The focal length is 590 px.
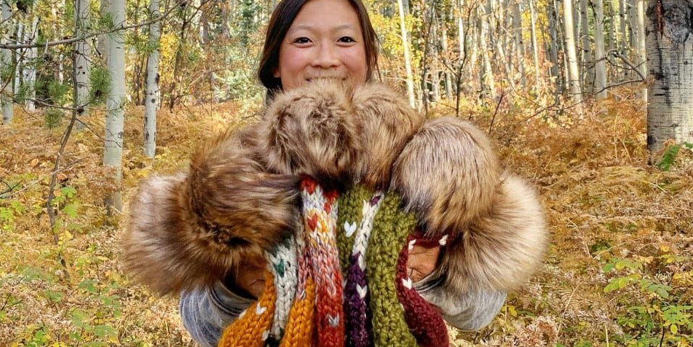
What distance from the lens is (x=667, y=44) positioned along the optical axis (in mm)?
4626

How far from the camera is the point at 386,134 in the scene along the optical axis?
1.10 m

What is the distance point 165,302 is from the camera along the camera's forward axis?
341 centimetres

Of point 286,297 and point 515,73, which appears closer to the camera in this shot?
point 286,297

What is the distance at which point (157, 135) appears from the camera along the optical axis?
10450 millimetres

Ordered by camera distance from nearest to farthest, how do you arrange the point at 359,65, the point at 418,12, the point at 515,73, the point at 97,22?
the point at 359,65, the point at 97,22, the point at 515,73, the point at 418,12

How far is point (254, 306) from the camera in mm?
1090

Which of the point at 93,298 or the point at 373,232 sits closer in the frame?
the point at 373,232

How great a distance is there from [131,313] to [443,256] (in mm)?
2766

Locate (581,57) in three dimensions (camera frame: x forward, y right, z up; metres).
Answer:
(14.15, 5.65, 2.80)

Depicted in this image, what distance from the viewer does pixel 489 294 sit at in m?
1.24

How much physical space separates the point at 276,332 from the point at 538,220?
600mm

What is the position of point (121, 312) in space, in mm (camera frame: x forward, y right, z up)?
(3445, -1318, -811)

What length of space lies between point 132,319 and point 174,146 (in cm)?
669

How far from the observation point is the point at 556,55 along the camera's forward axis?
13.5 metres

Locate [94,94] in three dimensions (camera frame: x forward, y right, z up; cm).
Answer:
(387, -166, 52)

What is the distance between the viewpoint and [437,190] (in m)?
1.06

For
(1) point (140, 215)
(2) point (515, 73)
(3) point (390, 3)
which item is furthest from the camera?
(3) point (390, 3)

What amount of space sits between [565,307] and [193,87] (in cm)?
1509

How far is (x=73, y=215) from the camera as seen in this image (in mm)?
4217

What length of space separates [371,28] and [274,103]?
714 mm

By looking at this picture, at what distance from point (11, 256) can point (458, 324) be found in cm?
349

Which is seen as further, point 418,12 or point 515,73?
point 418,12
